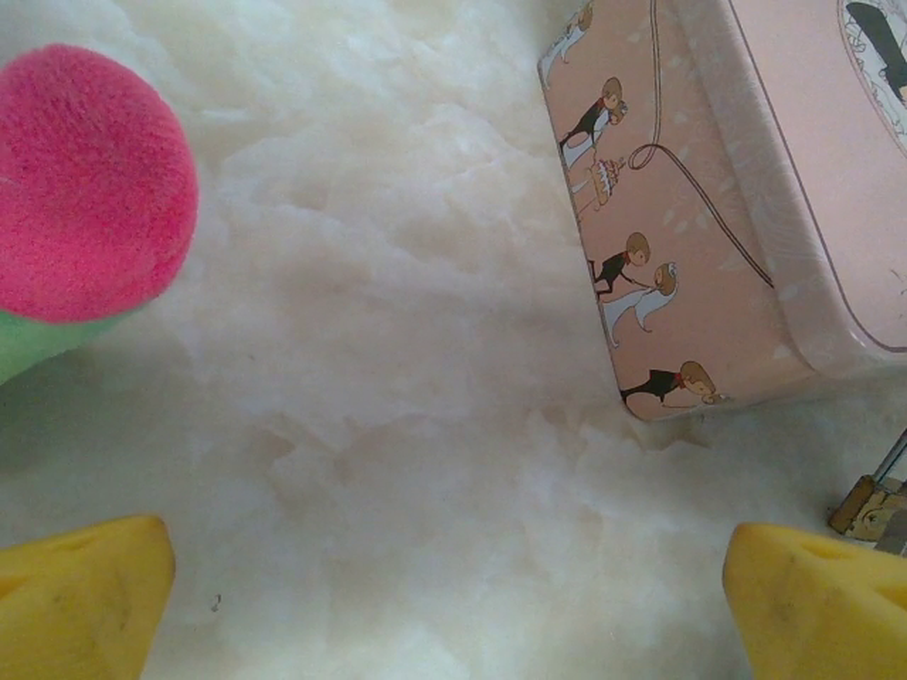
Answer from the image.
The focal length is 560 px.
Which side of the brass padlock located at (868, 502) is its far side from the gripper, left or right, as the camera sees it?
right
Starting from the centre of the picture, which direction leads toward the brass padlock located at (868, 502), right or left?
right
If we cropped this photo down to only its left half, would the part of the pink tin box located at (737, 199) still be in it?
no
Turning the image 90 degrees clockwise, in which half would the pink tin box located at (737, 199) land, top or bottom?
bottom
